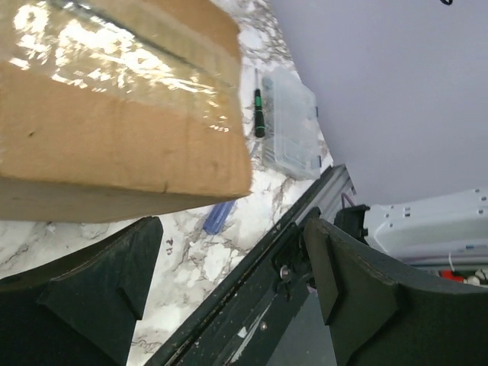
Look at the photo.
Is the robot's tool lined up with the box at pixel (120, 127), allowing 40 mm of error? Return a boolean.

false

how much further does the gripper need to advance to be level with the box at pixel (120, 127)
(in millimetres)

26 mm

